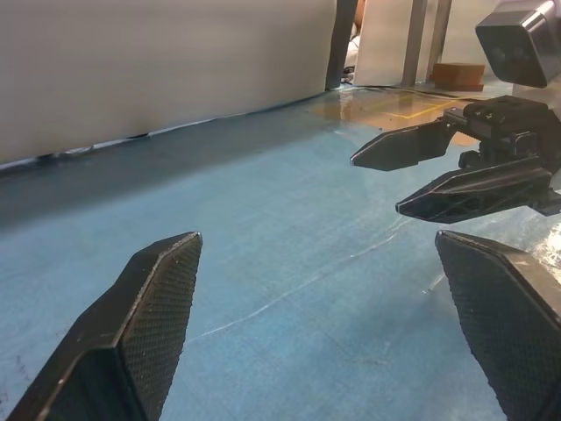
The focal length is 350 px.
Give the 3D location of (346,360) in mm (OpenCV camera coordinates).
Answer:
(36, 85, 197)

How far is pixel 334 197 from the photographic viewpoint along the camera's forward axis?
0.39 meters

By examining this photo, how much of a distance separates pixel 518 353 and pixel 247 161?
0.46 m

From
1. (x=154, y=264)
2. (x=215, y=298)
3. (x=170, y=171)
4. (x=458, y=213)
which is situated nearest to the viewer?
(x=154, y=264)

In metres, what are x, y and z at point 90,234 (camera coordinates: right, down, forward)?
(-0.187, 0.021, 0.333)

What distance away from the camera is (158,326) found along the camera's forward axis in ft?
0.24

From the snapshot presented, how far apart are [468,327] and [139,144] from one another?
61.1 centimetres

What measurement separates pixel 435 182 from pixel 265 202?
9.19 inches

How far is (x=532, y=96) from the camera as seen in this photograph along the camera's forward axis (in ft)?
0.69

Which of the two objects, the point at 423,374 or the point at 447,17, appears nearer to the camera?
the point at 423,374

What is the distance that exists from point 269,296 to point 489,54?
20.7 cm

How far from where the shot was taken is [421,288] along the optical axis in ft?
0.82

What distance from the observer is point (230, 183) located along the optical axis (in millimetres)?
435

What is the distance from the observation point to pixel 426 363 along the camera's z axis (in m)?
0.19

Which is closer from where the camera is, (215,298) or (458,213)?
(458,213)

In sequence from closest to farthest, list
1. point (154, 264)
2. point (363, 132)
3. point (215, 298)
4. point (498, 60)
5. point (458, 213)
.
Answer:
point (154, 264) < point (458, 213) < point (498, 60) < point (215, 298) < point (363, 132)

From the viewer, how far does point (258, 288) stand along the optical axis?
256 millimetres

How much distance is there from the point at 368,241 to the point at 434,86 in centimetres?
86.8

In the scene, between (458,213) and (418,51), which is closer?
(458,213)

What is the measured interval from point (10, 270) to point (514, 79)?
1.297ft

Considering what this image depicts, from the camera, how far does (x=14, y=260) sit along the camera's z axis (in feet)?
0.98

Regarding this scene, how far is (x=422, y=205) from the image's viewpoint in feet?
0.55

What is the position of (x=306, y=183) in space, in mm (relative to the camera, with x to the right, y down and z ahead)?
(29, -36, 427)
